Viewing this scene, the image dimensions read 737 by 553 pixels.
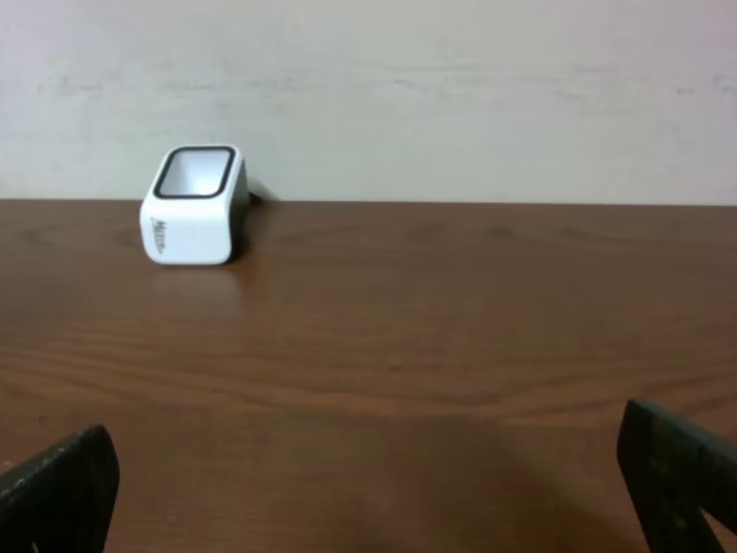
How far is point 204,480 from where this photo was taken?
284mm

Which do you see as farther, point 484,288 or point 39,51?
point 39,51

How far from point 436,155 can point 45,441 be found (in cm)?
45.8

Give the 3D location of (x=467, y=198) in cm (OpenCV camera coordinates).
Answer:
(11.8, -9.3, 59.9)

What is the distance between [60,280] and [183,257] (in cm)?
12.1

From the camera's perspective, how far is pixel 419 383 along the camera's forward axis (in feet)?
1.154

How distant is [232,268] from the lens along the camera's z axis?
489 mm

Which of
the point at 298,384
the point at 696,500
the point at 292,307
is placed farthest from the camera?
the point at 292,307

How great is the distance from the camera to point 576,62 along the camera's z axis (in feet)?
1.694

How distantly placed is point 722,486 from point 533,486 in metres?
0.230

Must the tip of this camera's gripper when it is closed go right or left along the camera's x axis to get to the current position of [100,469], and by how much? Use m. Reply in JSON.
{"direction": "left", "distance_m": 0.045}

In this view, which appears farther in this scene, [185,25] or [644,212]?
[644,212]

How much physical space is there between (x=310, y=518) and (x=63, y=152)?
54.6 centimetres

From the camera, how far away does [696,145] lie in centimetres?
55.6

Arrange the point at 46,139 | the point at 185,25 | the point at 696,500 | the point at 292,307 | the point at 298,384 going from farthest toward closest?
the point at 46,139 → the point at 185,25 → the point at 292,307 → the point at 298,384 → the point at 696,500

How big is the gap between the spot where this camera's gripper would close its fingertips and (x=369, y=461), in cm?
21.3

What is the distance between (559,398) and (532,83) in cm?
34.6

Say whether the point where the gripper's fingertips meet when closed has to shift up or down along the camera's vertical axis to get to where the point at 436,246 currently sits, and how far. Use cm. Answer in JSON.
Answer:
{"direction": "up", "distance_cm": 6.6}

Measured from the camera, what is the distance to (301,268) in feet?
1.603

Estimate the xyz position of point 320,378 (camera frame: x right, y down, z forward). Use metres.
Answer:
(-0.035, 0.073, 0.355)

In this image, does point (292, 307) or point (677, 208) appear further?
point (677, 208)

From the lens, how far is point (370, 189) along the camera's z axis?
598 mm

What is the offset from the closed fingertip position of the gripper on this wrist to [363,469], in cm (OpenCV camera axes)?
(0.0, 7.8, 19.5)

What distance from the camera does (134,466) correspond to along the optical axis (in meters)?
0.291

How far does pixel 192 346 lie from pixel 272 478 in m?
0.144

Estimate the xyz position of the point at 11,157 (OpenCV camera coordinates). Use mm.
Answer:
(-440, -147, 595)

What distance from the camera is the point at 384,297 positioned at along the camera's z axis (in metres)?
0.445
